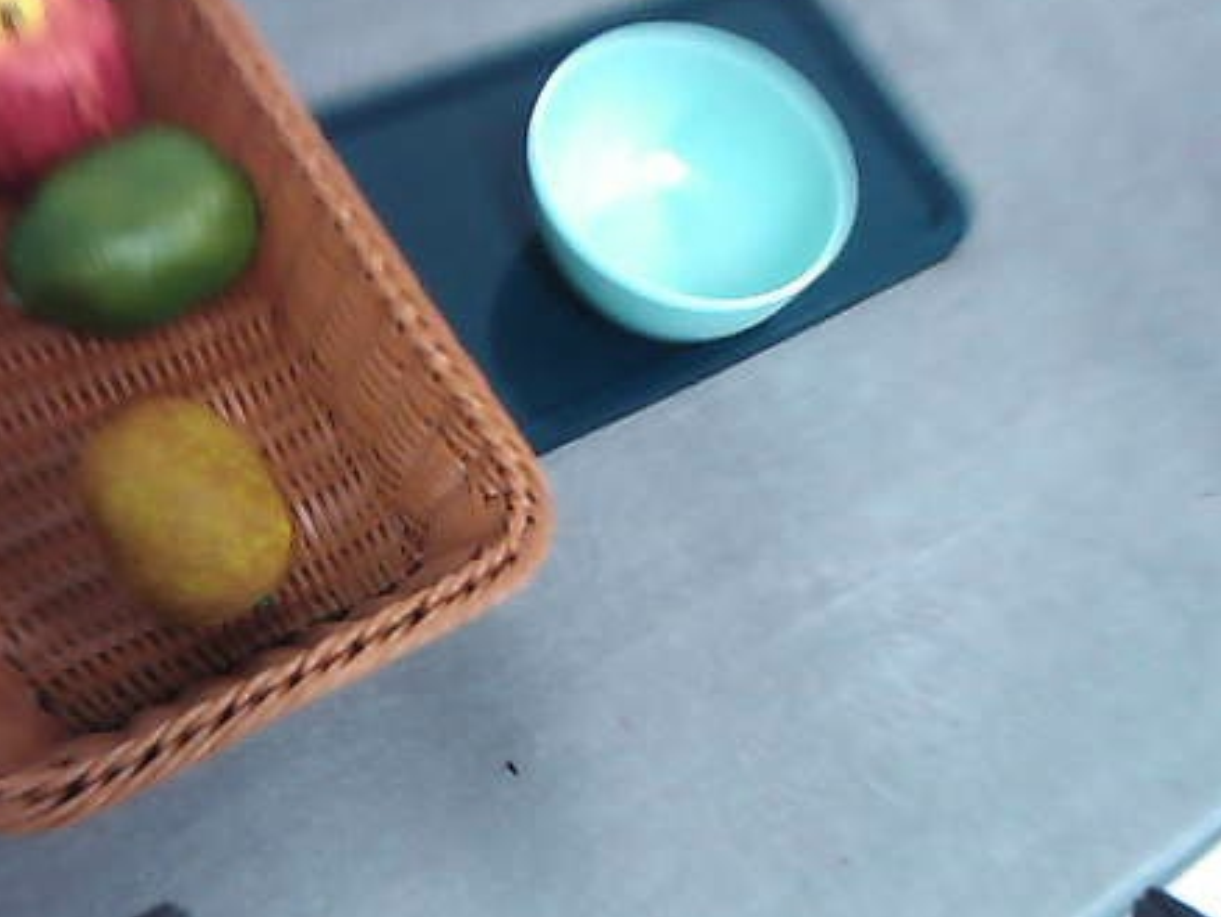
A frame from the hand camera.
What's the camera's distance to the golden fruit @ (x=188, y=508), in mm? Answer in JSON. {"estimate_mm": 377}
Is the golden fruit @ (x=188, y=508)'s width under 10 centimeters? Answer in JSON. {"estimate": true}
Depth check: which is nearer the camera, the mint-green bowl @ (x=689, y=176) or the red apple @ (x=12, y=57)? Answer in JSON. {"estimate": "red apple"}
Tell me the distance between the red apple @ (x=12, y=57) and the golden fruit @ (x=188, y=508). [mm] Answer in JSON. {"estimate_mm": 155}
